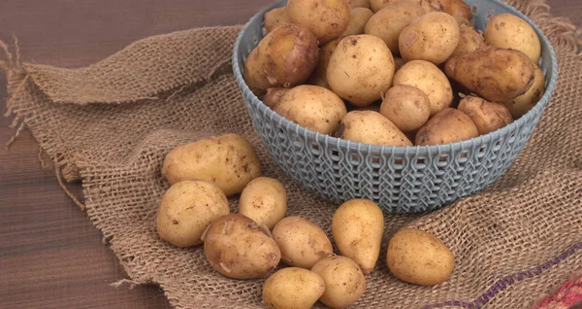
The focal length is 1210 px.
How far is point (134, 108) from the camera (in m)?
1.09
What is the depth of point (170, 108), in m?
1.10
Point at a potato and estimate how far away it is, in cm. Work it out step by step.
Pixel: (214, 162)
Edges: (164, 162), (260, 162)
Size in the image = 260 - 164 = 96 px
Real size ~ 7.6 cm
Distance from the camera = focal length * real size / size in the image = 1210 * 7.6 / 96 = 95.8 cm
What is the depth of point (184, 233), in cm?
90.6
